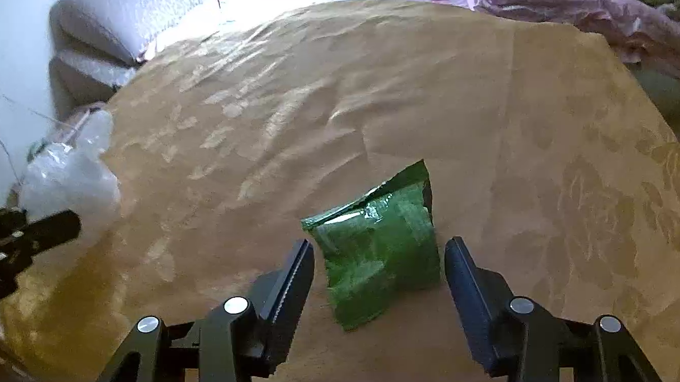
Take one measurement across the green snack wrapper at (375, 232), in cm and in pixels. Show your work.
Actual size ≈ 4.3 cm
Opposite edges: (358, 199), (406, 293)
Size in pixels = √((406 − 358)² + (293 − 199)²) = 106 px
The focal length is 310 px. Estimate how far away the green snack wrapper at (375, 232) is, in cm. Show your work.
Depth = focal length × actual size / size in pixels = 310 × 4.3 / 106 = 12.6 cm
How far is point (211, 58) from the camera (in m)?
0.30
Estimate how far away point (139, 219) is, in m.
0.15
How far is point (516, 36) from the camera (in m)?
0.27
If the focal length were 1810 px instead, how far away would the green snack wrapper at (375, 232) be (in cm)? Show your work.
Depth = focal length × actual size / size in pixels = 1810 × 4.3 / 106 = 73.4 cm
